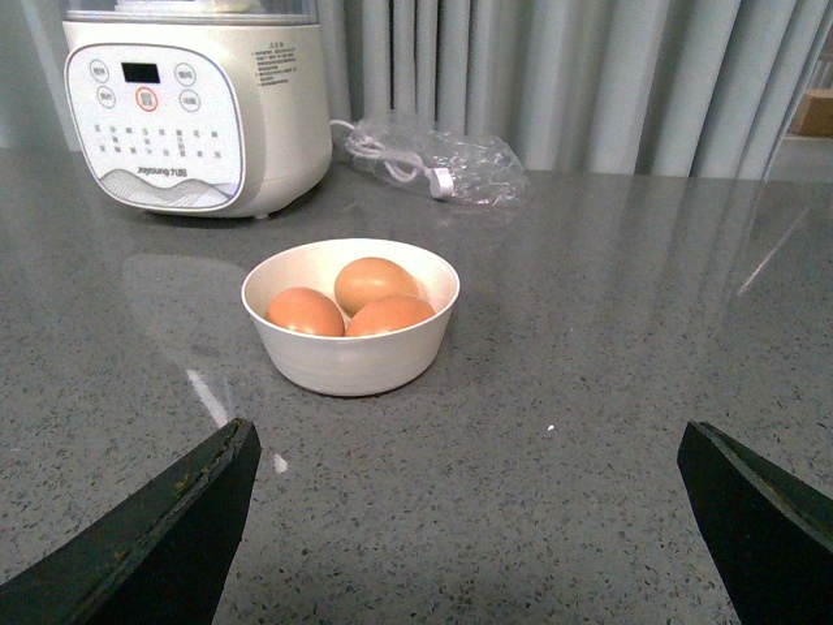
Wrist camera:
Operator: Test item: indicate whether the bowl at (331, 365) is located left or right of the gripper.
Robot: Left
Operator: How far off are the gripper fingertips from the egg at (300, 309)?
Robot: Roughly 184 millimeters
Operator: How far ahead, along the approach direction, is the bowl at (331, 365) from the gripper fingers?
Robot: Roughly 129 millimeters
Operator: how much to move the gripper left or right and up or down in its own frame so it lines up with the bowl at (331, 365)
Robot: Left: 50 millimeters and down: 75 millimeters
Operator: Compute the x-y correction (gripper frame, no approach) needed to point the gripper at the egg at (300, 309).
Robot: Left: 69 millimeters and down: 60 millimeters
